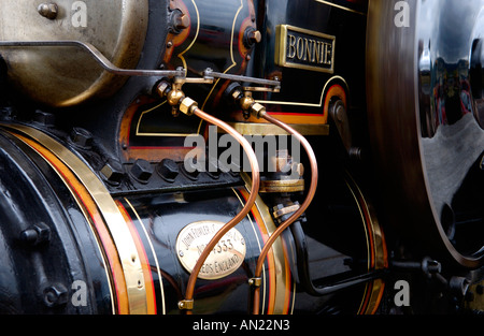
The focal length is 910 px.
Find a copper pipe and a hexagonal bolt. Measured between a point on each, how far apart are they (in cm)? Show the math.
Copper pipe: at (241, 213), depth ≈ 167.8 cm
Hexagonal bolt: at (36, 234), depth ≈ 155.6 cm
Gap across the image ≈ 35.4 cm
Depth gap = 167.8 - 155.6 = 12.2 cm
Total distance = √(gap across the image² + depth gap²) = √(35.4² + 12.2²) = 37.4 cm
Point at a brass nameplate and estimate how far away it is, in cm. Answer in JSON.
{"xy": [217, 256], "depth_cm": 175.7}
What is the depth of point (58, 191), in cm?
161.5
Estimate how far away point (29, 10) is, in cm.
173.8
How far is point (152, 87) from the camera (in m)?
1.74
